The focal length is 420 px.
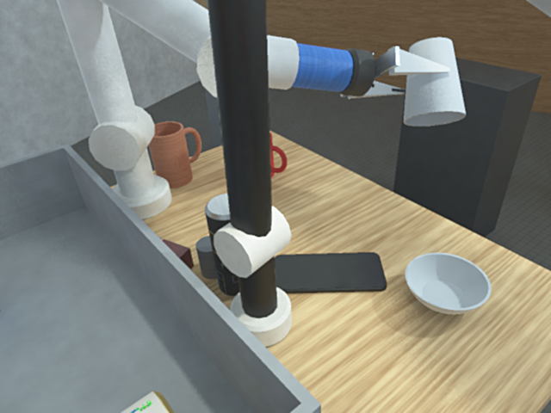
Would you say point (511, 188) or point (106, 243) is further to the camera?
point (511, 188)

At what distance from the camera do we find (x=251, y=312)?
47.4 centimetres

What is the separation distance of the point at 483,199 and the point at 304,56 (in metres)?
1.507

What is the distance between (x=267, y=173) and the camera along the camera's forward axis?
1.238ft

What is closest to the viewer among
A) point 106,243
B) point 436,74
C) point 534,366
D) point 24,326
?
point 534,366

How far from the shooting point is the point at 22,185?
669 mm

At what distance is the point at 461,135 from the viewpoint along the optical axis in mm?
1684

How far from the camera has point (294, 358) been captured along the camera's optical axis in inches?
18.58

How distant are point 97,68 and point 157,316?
1.148 feet

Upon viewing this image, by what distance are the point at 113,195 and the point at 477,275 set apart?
0.480 m

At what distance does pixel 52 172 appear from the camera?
0.690 metres

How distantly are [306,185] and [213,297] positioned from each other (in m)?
0.416

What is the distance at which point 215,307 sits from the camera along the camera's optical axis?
382 millimetres

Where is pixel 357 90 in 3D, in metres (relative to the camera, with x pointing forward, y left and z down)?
(0.551, -0.108, -0.153)

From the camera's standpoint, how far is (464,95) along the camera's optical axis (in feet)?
5.280

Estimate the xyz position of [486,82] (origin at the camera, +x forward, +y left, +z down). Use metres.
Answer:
(1.549, -0.782, -0.461)

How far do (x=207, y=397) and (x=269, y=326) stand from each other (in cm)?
9.6

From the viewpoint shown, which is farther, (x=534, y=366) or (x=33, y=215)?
(x=33, y=215)

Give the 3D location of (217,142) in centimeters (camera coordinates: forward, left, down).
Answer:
(235.9, 32.8, -36.2)

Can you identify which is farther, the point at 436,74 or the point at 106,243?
the point at 106,243

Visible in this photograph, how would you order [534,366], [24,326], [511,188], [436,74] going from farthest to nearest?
[511,188] > [436,74] > [24,326] > [534,366]

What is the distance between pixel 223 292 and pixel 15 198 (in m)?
0.388

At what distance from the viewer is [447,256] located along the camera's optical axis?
552 mm
